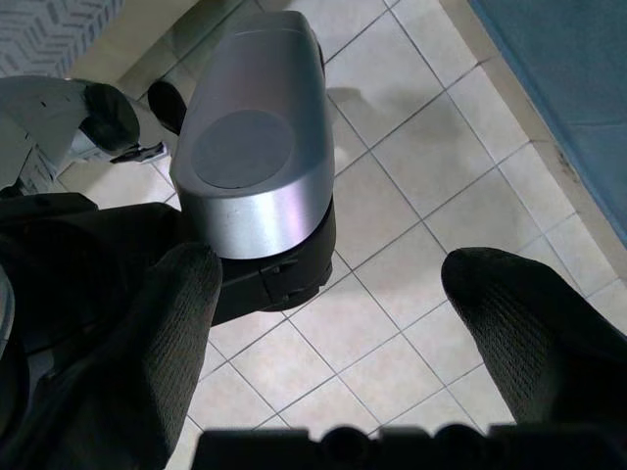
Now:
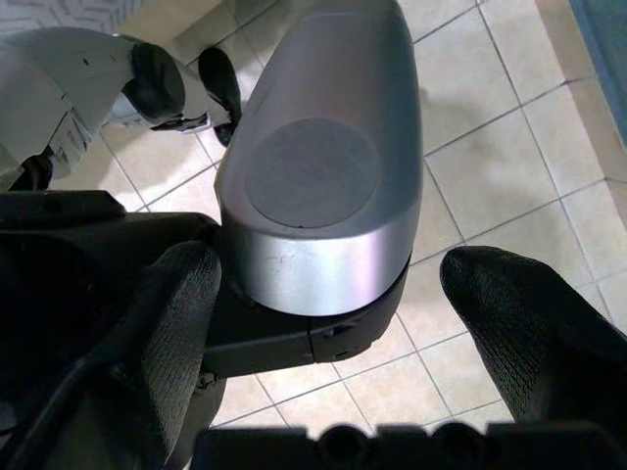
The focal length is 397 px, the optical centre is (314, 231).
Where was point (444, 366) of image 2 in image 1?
[428, 341]
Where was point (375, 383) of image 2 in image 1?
[368, 370]
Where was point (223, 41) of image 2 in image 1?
[167, 74]
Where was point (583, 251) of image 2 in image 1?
[527, 209]
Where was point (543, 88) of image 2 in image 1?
[460, 71]
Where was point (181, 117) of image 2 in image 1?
[138, 147]
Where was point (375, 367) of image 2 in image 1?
[366, 355]
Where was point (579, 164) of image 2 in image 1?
[505, 132]
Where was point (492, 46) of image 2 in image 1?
[409, 42]
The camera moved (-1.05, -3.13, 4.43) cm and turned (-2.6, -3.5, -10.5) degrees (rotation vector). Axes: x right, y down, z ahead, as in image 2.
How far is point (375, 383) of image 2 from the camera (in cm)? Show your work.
In image 1: (368, 370)
Lens distortion: small
With the camera's turn undone = (368, 370) rotated by (2.6, 3.5, 10.5) degrees = (367, 361)
Disparity in y = 361 - 383 = -22 px
Pixels from centre = 361 - 231 = 130 px
Depth = (focal length * move down - pixels from centre * move ahead) / disparity = (397 * (-3.13) - 130 * 4.43) / (-22) = (-1242.61 - 575.9) / (-22) = -1818.51 / (-22) = 82.7 cm
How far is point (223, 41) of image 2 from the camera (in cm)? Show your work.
In image 1: (167, 74)
Lens distortion: small
With the camera's turn undone = (167, 74) rotated by (2.6, 3.5, 10.5) degrees = (224, 34)
Disparity in y = 34 - 41 = -7 px, too small to triangulate
Depth ~ 65.6 cm
